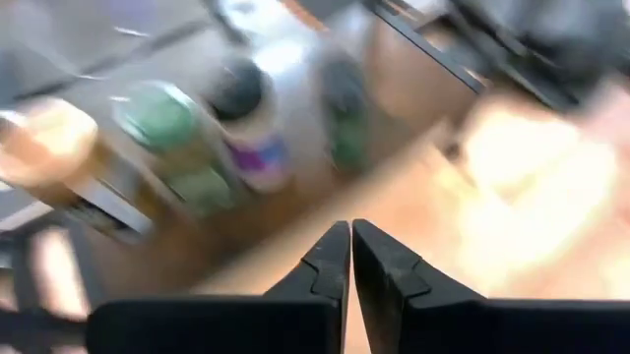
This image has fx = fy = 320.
Measured from the camera, the point at 575,158 is 17.0in away.
The real-world distance between the point at 223,254 and the point at 550,266 is approximately 14.3in.
The point at 437,337 appears at a camera distance of 1.7in.
The camera depth at the point at 445,244 is 15.0in.
The Euclidean distance from the point at 522,288 to the point at 575,158 measures 8.3in.
Measured from the camera, the farther of the point at 223,254 and the point at 550,266 is the point at 550,266.
